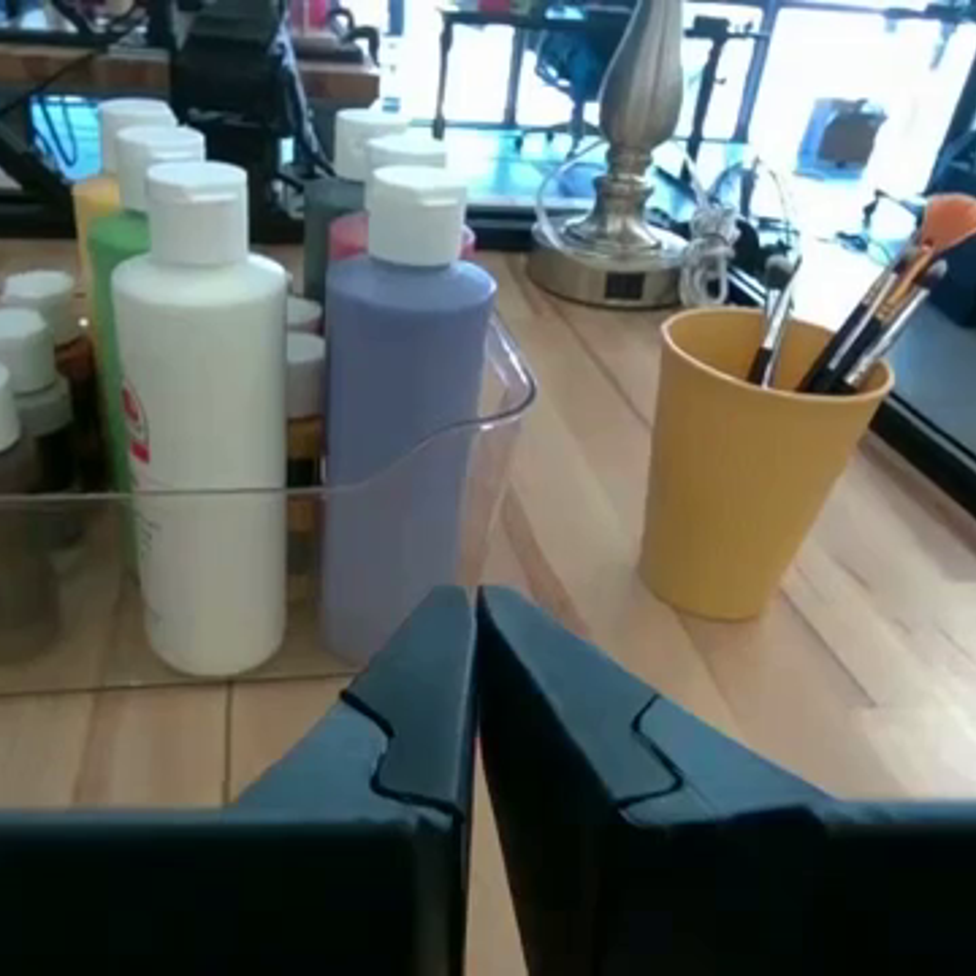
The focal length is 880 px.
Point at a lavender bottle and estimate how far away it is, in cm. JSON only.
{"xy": [408, 296], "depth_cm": 24.2}
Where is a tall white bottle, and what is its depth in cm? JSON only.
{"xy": [199, 294], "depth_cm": 22.9}
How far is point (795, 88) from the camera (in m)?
4.45
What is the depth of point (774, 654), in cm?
33.7
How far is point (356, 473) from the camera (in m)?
0.27
